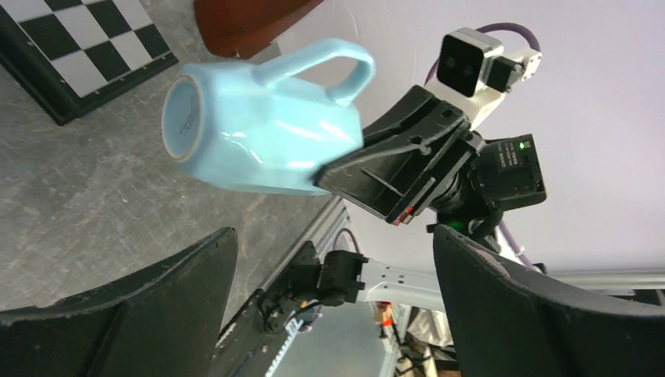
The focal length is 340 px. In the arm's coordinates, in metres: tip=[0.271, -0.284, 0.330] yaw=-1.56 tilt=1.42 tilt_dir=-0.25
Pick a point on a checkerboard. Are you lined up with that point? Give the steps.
Checkerboard: at (96, 38)
Spot straight below the gripper: (18, 280)
Error right in the image ≈ -0.020 m (as if seen from straight overhead; perspective puts the point's pixel right of the landing spot)
Error up in the image ≈ 0.239 m
Image right, in the arm's axes = (cos(yaw), sin(yaw)) = (cos(-1.56), sin(-1.56)) = (0.011, -1.000)
Image up, in the arm's axes = (-sin(yaw), cos(yaw)) = (1.000, 0.011)
Move = error right × image right + error up × image up = -0.020 × (0.011, -1.000) + 0.239 × (1.000, 0.011) = (0.239, 0.023) m
New position = tip + move = (0.271, -0.284) + (0.239, 0.023) = (0.510, -0.261) m
Length of the move = √(0.239² + 0.023²) = 0.240 m
Lined up (within 0.02 m)? 0.240 ≥ 0.02, so no
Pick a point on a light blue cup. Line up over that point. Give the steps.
Light blue cup: at (257, 126)
Spot straight below the gripper: (18, 280)
Error right in the image ≈ -0.012 m (as if seen from straight overhead; perspective puts the point's pixel right of the landing spot)
Error up in the image ≈ 0.060 m
Image right, in the arm's axes = (cos(yaw), sin(yaw)) = (cos(-1.56), sin(-1.56)) = (0.011, -1.000)
Image up, in the arm's axes = (-sin(yaw), cos(yaw)) = (1.000, 0.011)
Move = error right × image right + error up × image up = -0.012 × (0.011, -1.000) + 0.060 × (1.000, 0.011) = (0.060, 0.013) m
New position = tip + move = (0.271, -0.284) + (0.060, 0.013) = (0.331, -0.271) m
Length of the move = √(0.060² + 0.013²) = 0.061 m
Lined up before the move (within 0.02 m)? 0.061 ≥ 0.02, so no
